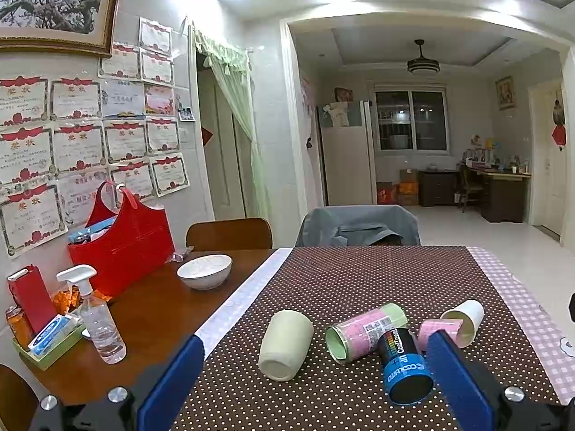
Q: If the pale green cup at (285, 351) got shoved away from the spray bottle at (100, 321), would it move to the right from the camera's view?
A: Yes.
Q: To put the red bag at (123, 243) at the image centre by turning the camera, should the camera turn left or right?
A: Left.
Q: Reading the picture like a line of English text, which of the spray bottle at (100, 321) or the white cup at (464, 320) would you reach last?
A: The white cup.
Q: Which side of the white cup at (464, 320), left or right from the camera's view, can a gripper come in from sideways with no risk of bumping the pale green cup at (285, 351)?
A: Right.
Q: Gust hitting the red bag at (123, 243) on its outward-facing side: would it move right or left in the photo?
A: Right.
